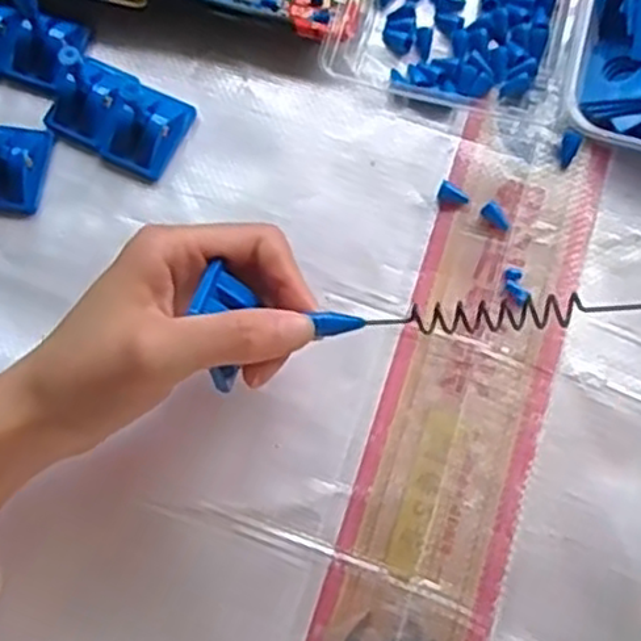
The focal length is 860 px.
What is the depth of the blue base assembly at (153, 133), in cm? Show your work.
Endpoints: (162, 92), (125, 170)
True span ≈ 4.3 cm
Span in pixels = √((162 - 125)² + (170 - 92)²) = 86 px
Depth = focal length · true span / span in pixels = 860 · 4.3 / 86 = 43.0 cm
